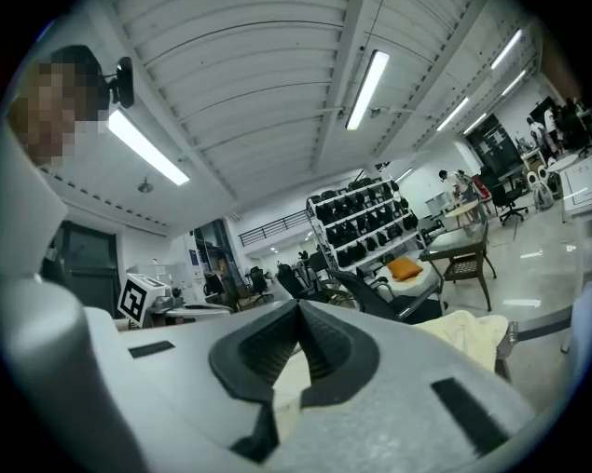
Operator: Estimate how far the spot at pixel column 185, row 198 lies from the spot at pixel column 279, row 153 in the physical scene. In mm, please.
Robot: 2004 mm
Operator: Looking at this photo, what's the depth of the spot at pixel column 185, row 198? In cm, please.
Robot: 225.1 cm
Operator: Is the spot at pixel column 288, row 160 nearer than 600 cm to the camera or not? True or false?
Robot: true
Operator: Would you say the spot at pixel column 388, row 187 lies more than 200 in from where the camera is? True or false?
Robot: false
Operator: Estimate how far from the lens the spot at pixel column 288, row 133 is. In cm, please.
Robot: 189.8 cm
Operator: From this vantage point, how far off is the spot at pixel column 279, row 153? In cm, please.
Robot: 226.4 cm
